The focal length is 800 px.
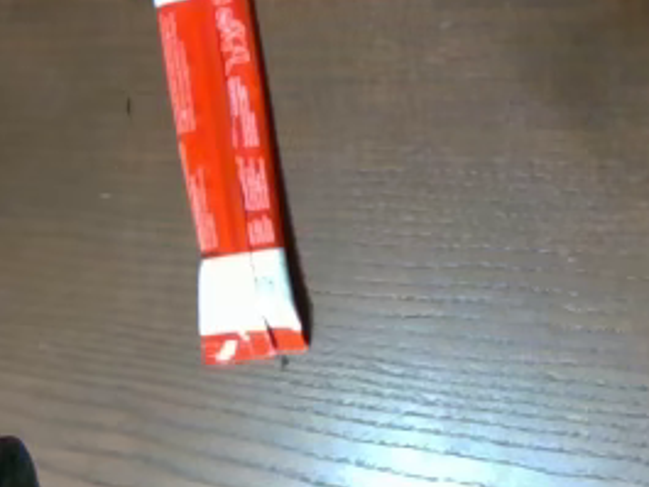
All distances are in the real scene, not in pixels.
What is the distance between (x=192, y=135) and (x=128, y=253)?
0.156 feet

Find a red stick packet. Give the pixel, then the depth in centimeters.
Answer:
[224,108], 25.8 centimeters

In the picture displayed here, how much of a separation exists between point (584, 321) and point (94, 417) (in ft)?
0.555

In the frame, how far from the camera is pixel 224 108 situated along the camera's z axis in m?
0.258

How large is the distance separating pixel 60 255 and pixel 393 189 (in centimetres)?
12.3

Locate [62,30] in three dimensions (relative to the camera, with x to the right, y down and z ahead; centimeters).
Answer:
(-9.0, -7.4, 28.6)

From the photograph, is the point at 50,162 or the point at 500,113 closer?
the point at 500,113

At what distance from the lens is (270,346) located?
0.845 ft

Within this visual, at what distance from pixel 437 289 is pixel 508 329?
24 mm

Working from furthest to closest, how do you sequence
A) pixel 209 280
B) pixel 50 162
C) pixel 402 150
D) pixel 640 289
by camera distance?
pixel 50 162, pixel 209 280, pixel 402 150, pixel 640 289

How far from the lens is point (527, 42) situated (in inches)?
8.95

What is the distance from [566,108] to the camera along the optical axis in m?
0.224

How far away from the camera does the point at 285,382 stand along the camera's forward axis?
260 millimetres

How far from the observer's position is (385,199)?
9.66 inches

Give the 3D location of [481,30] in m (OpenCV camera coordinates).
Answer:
(0.047, -0.064, 0.232)

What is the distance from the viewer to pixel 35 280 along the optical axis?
29.3 centimetres

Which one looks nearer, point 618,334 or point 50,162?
point 618,334

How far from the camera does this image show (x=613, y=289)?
0.725 feet
